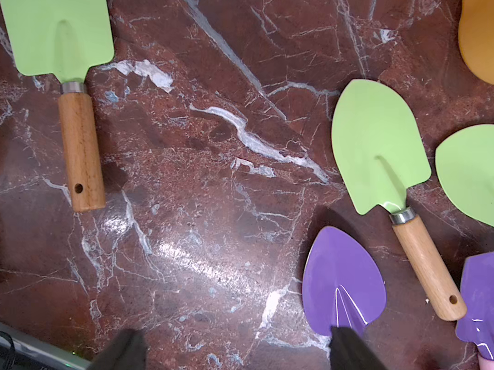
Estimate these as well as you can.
Input: How far in front of the tool tip does the purple shovel sit along the tool axis, ignoring sideways offset? Use inches. No need to be exact. Just the number.
Output: 5
Input: Find the left/right offset of the purple shovel relative to the tips of the gripper. Use inches. No need to be exact. Just the number. Use signs: + is left.
Output: -4
